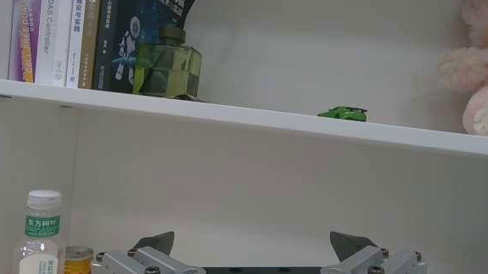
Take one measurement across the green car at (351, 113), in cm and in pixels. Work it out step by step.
Physical span ≈ 5.3 cm
Edges: (325, 110), (367, 115)
Apparent span = √((367 - 325)² + (115 - 110)²) = 42 px
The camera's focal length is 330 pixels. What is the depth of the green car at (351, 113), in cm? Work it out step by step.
Distance from the camera = focal length · physical span / apparent span = 330 · 5.3 / 42 = 41.6 cm
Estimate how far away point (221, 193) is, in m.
0.623
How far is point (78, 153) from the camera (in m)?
0.660
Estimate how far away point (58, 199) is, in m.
0.453
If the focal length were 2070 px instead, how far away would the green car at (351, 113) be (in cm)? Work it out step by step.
Distance from the camera = focal length · physical span / apparent span = 2070 · 5.3 / 42 = 261.2 cm
